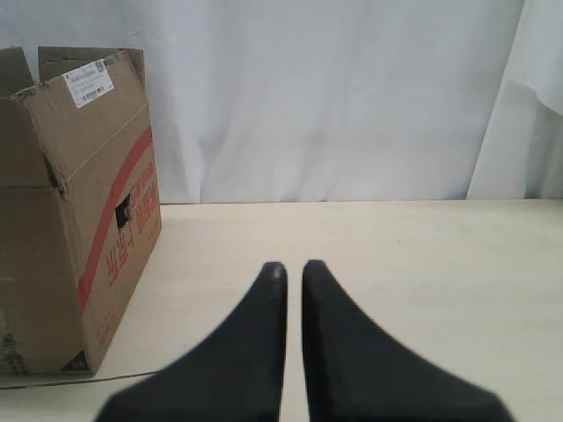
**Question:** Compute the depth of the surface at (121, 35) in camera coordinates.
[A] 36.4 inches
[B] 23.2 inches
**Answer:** B

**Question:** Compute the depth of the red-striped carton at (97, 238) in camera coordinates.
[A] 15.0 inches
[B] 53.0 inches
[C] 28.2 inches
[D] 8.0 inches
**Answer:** A

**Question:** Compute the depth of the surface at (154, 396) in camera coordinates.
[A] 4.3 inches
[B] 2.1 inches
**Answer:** B

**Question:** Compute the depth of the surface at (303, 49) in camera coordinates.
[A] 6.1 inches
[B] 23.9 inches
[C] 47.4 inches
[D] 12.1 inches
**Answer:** B

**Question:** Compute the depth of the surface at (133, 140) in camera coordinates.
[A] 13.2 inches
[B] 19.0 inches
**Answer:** B

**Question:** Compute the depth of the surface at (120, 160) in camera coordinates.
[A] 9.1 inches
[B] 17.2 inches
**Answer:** B

